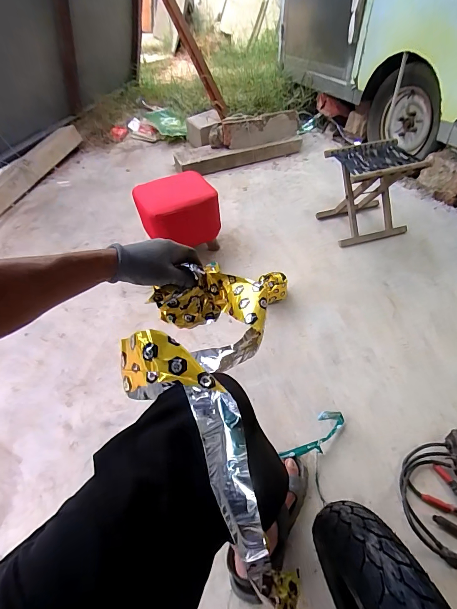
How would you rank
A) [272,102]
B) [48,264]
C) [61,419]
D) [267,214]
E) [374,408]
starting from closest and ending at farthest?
[48,264] → [374,408] → [61,419] → [267,214] → [272,102]

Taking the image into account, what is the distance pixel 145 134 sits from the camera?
7.504 ft

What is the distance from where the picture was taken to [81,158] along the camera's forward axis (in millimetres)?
2289

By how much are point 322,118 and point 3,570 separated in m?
2.526

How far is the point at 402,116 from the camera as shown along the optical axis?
1.716 m

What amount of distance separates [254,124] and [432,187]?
3.301 feet

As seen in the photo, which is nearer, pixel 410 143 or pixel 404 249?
pixel 404 249

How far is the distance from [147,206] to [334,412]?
3.058ft

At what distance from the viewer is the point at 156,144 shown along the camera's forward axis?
89.11 inches

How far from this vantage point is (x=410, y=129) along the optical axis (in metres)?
1.705

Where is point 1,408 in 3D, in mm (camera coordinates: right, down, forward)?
(-674, 313, 1015)

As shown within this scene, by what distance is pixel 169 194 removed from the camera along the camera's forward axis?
49.19 inches

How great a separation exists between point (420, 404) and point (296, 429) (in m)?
0.337

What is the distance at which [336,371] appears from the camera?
3.129ft

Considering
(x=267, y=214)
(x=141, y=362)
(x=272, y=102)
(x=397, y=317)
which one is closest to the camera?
(x=141, y=362)

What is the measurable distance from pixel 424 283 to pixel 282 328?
55.5 cm

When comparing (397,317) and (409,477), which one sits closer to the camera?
(409,477)

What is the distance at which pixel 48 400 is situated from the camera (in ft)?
3.293

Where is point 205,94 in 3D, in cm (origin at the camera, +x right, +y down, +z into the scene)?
(-13.2, -130.6, 214.1)

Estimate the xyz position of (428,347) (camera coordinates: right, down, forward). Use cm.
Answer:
(60.4, 12.9, 96.7)

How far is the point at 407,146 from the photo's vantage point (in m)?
1.767

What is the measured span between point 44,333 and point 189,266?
911mm
